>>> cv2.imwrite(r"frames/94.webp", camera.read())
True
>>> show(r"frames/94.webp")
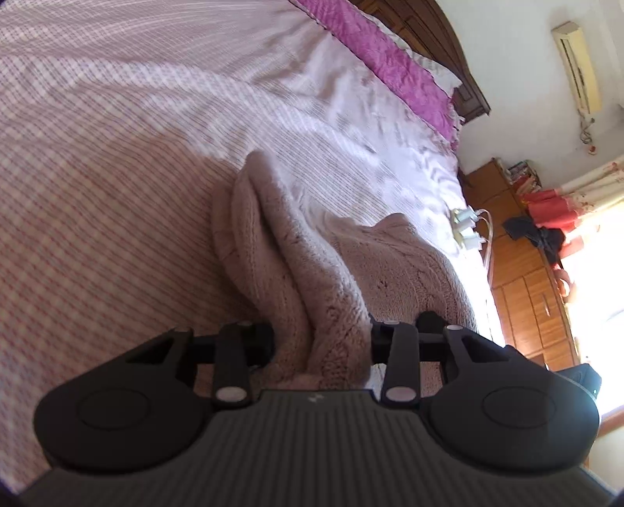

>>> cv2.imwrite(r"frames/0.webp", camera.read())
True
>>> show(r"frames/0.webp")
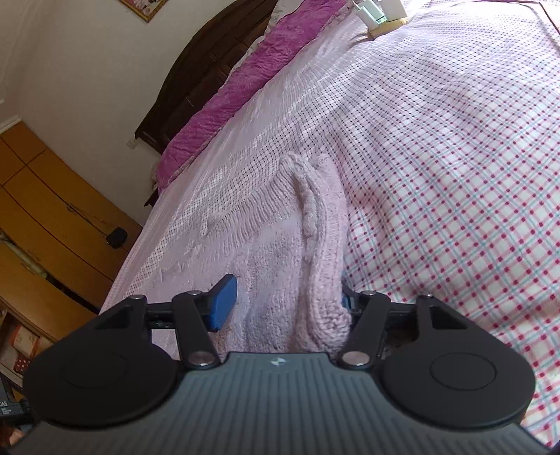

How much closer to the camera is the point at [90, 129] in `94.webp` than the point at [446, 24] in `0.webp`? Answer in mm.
75 millimetres.
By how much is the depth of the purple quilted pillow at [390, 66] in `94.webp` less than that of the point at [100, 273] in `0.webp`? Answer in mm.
689 millimetres.
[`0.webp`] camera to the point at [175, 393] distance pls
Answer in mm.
44 millimetres.
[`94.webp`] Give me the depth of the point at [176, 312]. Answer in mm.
163 millimetres.
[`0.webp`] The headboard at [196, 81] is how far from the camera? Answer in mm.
1759 millimetres.
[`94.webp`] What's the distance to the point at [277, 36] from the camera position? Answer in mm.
574 millimetres.
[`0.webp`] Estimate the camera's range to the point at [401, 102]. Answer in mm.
198 millimetres.
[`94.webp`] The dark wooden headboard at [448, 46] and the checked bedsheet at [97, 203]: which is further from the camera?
The dark wooden headboard.
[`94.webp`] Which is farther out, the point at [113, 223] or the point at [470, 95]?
The point at [470, 95].
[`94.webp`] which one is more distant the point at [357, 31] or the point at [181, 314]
The point at [357, 31].
